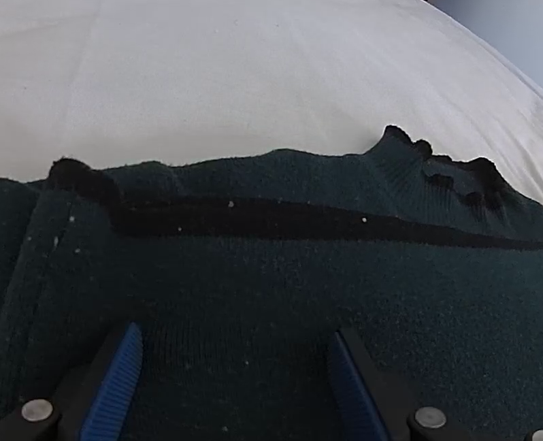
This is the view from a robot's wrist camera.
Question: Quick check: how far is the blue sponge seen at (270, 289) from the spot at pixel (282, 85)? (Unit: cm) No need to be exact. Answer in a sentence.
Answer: There isn't a blue sponge in this view.

Question: Any dark green sweater in view? Yes or no?
Answer: Yes.

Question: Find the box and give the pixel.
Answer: I can't tell, because I don't see any box.

Question: Need the farther of the spot at pixel (280, 436) and the spot at pixel (141, 259) from the camera. Answer in a sentence.
Answer: The spot at pixel (141, 259) is further.

